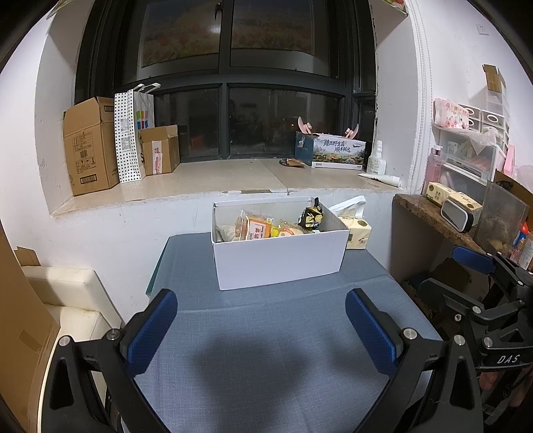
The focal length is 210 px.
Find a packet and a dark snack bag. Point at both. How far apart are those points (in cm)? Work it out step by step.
Packet: at (250, 226), depth ~ 43.9 cm
Dark snack bag: at (311, 215), depth ~ 49.0 cm
Difference across the image ~ 14.8 cm
Depth difference = 49.0 - 43.9 = 5.1 cm
Distance = sqrt(difference across the image**2 + depth difference**2) = sqrt(14.8**2 + 5.1**2) = 15.7 cm
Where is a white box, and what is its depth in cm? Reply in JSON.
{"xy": [270, 260], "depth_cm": 39.8}
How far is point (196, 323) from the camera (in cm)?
33.4
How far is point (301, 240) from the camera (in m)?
0.39
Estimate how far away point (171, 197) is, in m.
0.55
